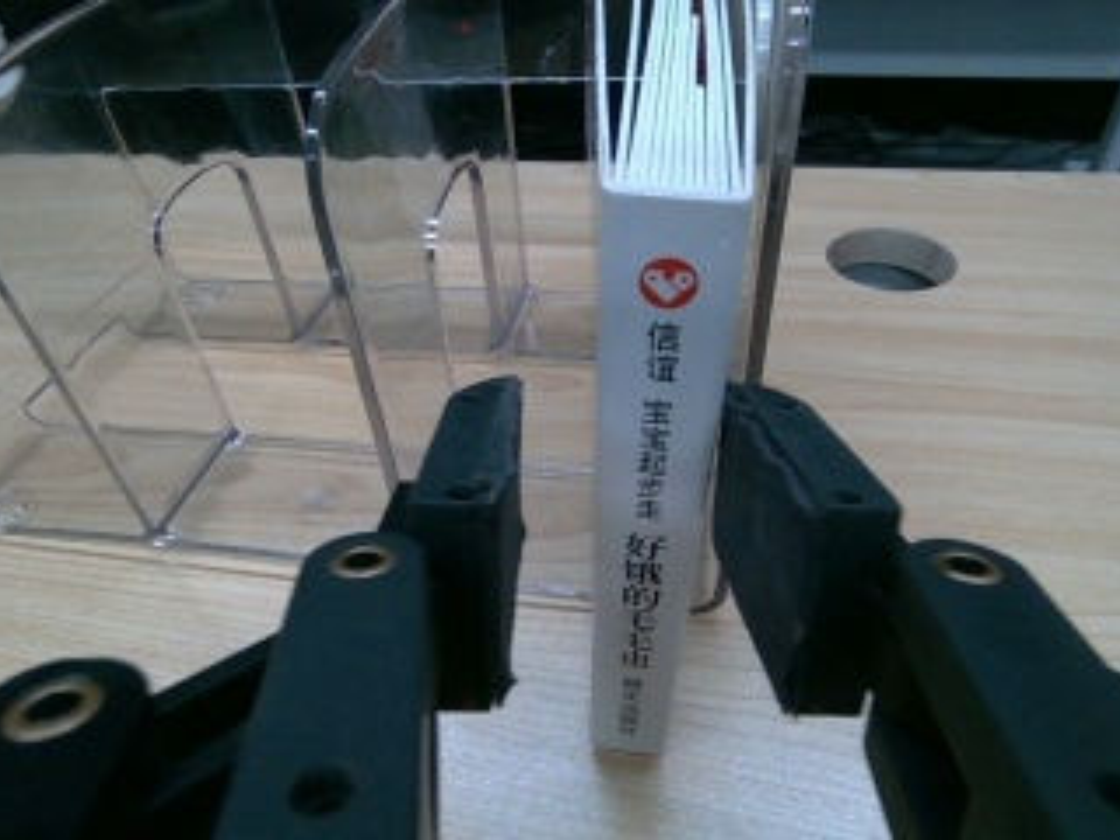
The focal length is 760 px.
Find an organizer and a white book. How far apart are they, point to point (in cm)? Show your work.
Organizer: pixel (61, 365), depth ≈ 17.7 cm
White book: pixel (649, 309), depth ≈ 8.4 cm
Difference in the image plane ≈ 12.7 cm
Depth difference = 17.7 − 8.4 = 9.3 cm
Distance = √(difference in the image plane² + depth difference²) = √(12.7² + 9.3²) = 15.7 cm
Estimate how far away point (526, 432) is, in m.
0.250
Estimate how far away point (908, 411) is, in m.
0.244
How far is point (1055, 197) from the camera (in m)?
0.336
